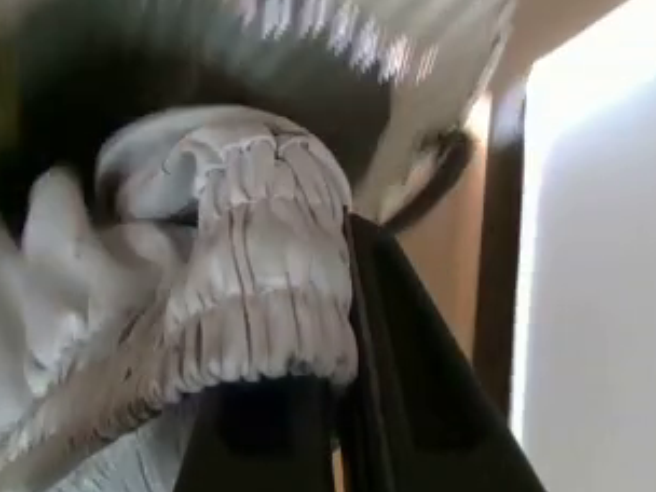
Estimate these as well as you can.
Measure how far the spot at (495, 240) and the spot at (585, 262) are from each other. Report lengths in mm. Around 164 millimeters.
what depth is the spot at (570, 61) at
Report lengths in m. About 0.919 meters from the camera.
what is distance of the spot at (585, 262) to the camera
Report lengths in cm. About 84.6 centimeters.
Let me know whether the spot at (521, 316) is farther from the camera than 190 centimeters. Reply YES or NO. NO
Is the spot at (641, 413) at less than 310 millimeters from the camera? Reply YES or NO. NO
